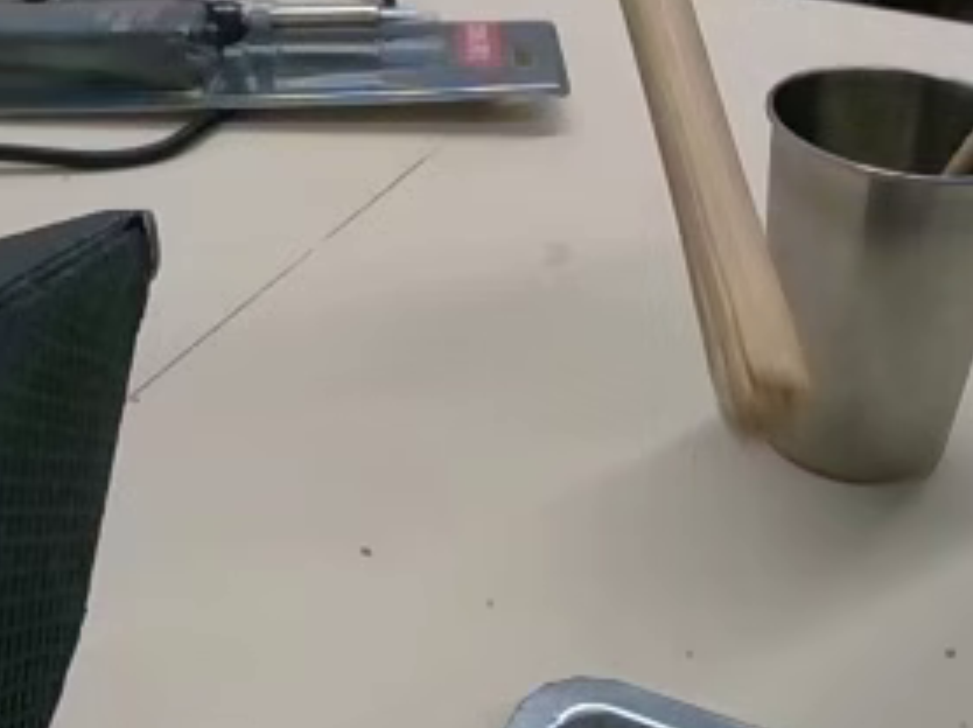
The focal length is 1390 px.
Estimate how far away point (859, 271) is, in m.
0.31
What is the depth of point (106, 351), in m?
0.09
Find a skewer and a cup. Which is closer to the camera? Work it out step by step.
Skewer: pixel (666, 22), depth ≈ 11.9 cm
Cup: pixel (897, 271), depth ≈ 30.8 cm
Comparison: 11.9 < 30.8
Closer: skewer
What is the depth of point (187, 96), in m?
0.49
